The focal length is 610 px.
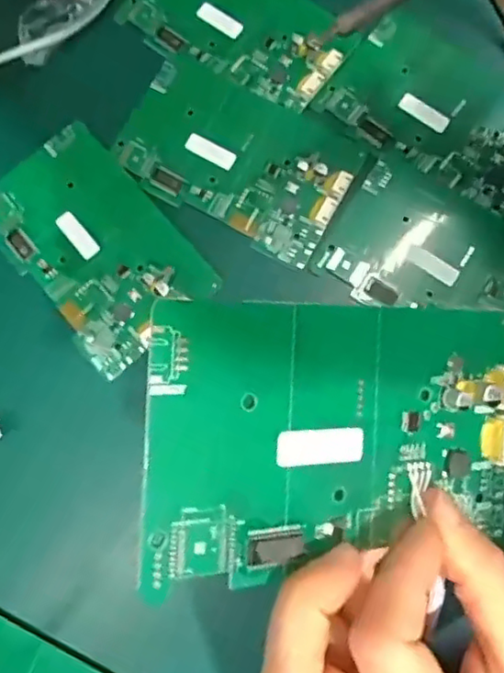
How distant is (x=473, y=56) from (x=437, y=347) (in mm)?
233

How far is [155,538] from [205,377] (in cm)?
4.5

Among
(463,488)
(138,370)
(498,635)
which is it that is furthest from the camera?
(138,370)

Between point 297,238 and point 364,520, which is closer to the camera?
point 364,520

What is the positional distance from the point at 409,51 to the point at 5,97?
243 mm

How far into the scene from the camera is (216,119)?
1.136ft

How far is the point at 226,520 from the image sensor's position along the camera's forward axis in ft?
0.591

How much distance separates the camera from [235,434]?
0.590 feet

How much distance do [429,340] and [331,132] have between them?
0.603 feet

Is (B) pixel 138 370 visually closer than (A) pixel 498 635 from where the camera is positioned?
No

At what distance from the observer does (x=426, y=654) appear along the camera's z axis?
6.87 inches

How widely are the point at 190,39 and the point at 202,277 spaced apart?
150 millimetres

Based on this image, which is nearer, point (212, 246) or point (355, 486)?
point (355, 486)

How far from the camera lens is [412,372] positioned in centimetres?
20.7

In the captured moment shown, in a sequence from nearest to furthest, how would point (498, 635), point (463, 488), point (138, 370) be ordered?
point (498, 635) < point (463, 488) < point (138, 370)

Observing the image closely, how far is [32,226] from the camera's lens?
339mm

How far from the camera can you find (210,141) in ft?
1.130

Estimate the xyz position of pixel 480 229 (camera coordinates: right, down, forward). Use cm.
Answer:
(12.6, -5.9, 33.9)

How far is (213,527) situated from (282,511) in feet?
0.072

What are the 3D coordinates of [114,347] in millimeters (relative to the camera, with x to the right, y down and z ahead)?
(-74, 5, 330)

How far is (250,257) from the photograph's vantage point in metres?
0.337

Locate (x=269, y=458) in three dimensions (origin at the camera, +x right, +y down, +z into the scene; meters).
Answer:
(0.005, 0.035, 0.185)

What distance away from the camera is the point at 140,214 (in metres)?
0.341
